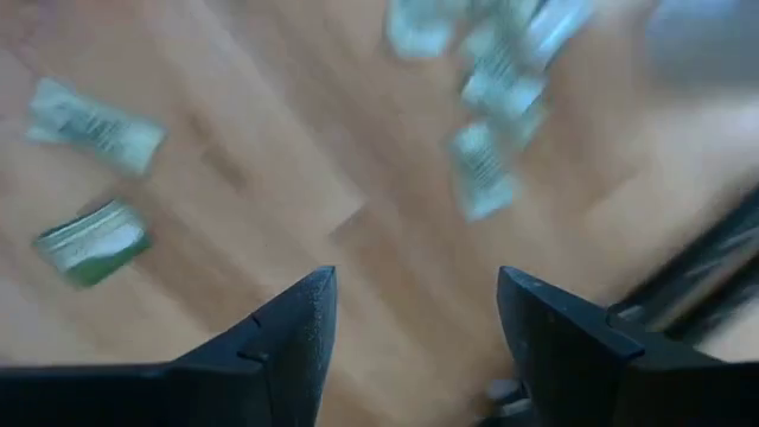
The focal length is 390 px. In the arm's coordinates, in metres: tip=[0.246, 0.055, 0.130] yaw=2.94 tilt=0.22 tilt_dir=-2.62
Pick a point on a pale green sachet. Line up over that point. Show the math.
Pale green sachet: at (77, 122)
Spot straight below the gripper: (363, 195)
Gap right in the picture ~ -0.157 m
Gap up in the picture ~ 0.047 m
Picture right, in the arm's axes = (cos(yaw), sin(yaw)) = (cos(2.94), sin(2.94)) = (-0.980, 0.200)
Picture up, in the arm's axes = (-sin(yaw), cos(yaw)) = (-0.200, -0.980)
Move = gap right * picture right + gap up * picture up = -0.157 * (-0.980, 0.200) + 0.047 * (-0.200, -0.980) = (0.144, -0.077) m
Target = tip + move = (0.246, 0.055) + (0.144, -0.077) = (0.390, -0.022) m
Length of the move = sqrt(0.144**2 + (-0.077)**2) = 0.163 m
Already lined up (within 0.02 m)? 0.163 >= 0.02, so no
